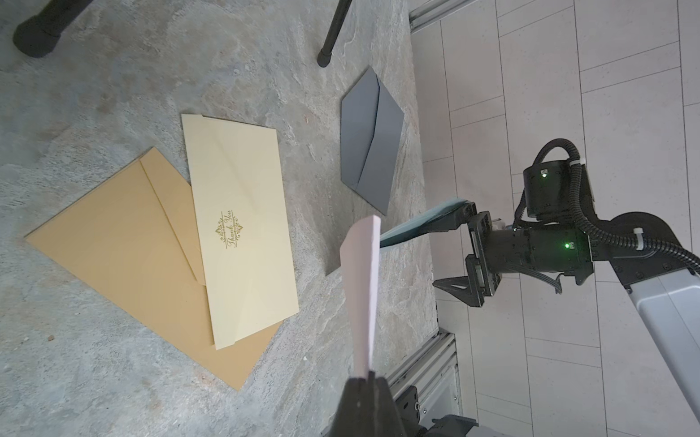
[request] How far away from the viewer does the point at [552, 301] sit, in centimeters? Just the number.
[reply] 60.0
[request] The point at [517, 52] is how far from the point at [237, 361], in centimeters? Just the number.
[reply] 71.0
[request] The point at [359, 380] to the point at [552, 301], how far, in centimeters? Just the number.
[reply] 67.3
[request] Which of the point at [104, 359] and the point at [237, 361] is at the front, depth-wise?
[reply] point at [104, 359]
